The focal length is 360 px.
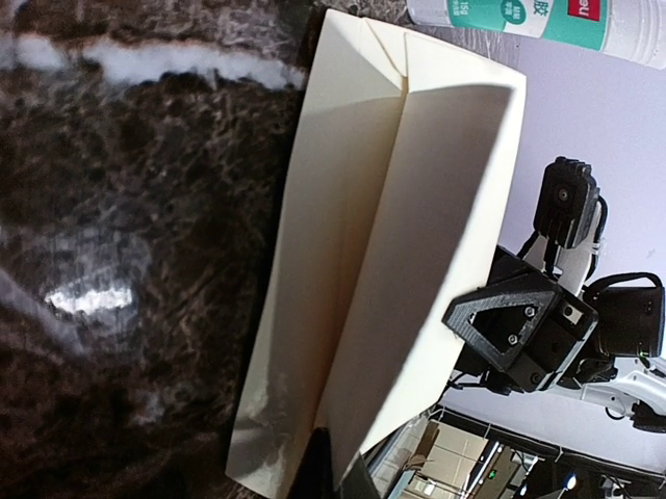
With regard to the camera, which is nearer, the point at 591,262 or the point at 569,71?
the point at 591,262

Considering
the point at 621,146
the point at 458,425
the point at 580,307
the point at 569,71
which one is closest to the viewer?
the point at 580,307

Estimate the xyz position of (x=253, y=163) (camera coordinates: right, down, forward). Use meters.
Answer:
(-0.013, -0.016, 0.064)

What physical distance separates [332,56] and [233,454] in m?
0.099

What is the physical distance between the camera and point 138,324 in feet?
0.166

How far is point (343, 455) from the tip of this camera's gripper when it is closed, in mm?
27

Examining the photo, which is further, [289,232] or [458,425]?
[458,425]

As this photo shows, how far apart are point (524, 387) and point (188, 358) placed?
0.220 m

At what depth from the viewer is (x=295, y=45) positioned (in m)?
0.063

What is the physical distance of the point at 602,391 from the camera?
384 mm

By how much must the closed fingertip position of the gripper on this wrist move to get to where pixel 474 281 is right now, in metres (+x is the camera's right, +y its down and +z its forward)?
(0.075, -0.038, 0.082)

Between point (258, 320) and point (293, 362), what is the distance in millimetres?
13

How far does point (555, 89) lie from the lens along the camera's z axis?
63.0 centimetres

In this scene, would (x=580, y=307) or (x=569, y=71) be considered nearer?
(x=580, y=307)

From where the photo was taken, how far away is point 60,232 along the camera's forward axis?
0.036 metres

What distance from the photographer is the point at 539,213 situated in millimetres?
204

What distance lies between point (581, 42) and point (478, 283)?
132 millimetres

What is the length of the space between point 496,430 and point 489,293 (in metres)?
0.753

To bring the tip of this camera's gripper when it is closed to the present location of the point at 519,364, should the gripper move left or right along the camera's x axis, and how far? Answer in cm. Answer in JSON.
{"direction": "right", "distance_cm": 12.6}

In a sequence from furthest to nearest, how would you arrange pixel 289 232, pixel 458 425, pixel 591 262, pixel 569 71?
pixel 458 425, pixel 569 71, pixel 591 262, pixel 289 232

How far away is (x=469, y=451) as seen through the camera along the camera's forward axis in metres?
4.033

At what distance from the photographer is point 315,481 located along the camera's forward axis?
63mm

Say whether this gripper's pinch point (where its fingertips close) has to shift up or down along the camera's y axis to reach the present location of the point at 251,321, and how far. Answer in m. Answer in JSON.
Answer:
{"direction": "up", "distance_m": 0.038}

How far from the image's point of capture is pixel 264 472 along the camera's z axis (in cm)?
8.5

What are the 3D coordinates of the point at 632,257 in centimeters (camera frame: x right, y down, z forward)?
(66.1, 1.4, 56.8)

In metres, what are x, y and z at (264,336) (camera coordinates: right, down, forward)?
(-0.013, 0.019, 0.078)

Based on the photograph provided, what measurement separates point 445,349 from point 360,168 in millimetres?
144
